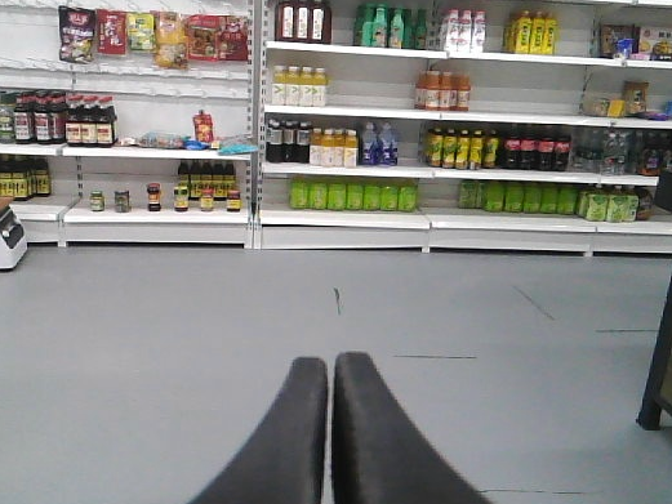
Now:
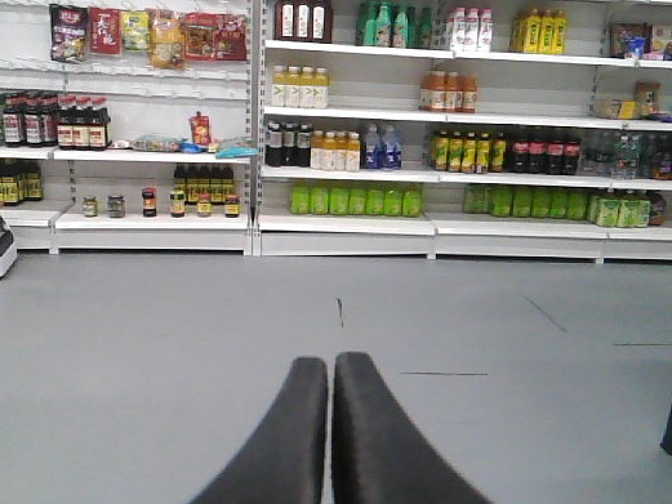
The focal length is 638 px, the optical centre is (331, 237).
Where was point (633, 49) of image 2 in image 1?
[621, 50]
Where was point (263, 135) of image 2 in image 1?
[264, 133]
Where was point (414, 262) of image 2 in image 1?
[410, 255]
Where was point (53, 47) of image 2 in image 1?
[62, 47]
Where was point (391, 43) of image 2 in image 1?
[387, 43]
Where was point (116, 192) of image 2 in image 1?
[122, 188]
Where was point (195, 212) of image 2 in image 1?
[198, 206]
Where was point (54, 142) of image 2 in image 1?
[63, 139]
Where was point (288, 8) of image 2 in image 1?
[288, 10]
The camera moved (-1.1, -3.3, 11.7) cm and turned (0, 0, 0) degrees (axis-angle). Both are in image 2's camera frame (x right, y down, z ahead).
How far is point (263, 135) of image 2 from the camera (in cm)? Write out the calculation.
Match in image 1: (264, 133)
Lens distortion: small
Without the rotation = (264, 133) rotated by (0, 0, 0) degrees = (264, 133)
Disparity in y = 133 - 135 = -2 px, too small to triangulate
Depth by eye ≈ 313.1 cm
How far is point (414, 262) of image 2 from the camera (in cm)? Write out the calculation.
Match in image 1: (410, 255)
Lens distortion: small
Without the rotation = (410, 255) rotated by (0, 0, 0) degrees = (410, 255)
Disparity in y = 255 - 262 = -7 px, too small to triangulate
Depth by eye ≈ 318.9 cm
